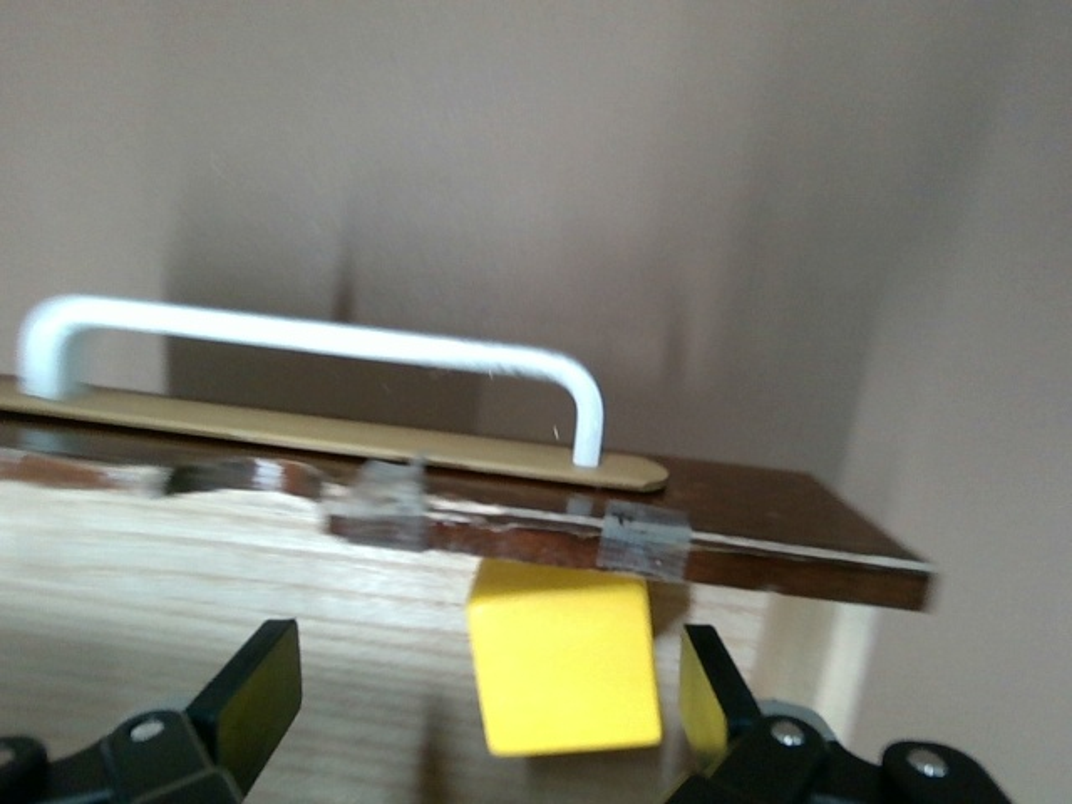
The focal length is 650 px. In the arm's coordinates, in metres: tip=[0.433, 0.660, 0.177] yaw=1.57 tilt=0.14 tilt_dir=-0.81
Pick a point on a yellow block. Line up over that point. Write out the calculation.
Yellow block: pixel (563, 660)
Going straight down, the gripper lands at: (512, 586)
Offset right in the image ≈ 0.016 m
Offset up in the image ≈ -0.022 m
Image right, in the arm's axes = (cos(yaw), sin(yaw)) = (cos(1.57), sin(1.57)) = (0.001, 1.000)
Image up, in the arm's axes = (-sin(yaw), cos(yaw)) = (-1.000, 0.001)
Move = offset right × image right + offset up × image up = 0.016 × (0.001, 1.000) + (-0.022) × (-1.000, 0.001) = (0.022, 0.016) m
New position = tip + move = (0.433, 0.660) + (0.022, 0.016) = (0.455, 0.676) m
Length of the move = √(0.022² + 0.016²) = 0.027 m
Lined up already (within 0.02 m)? 0.027 ≥ 0.02, so no
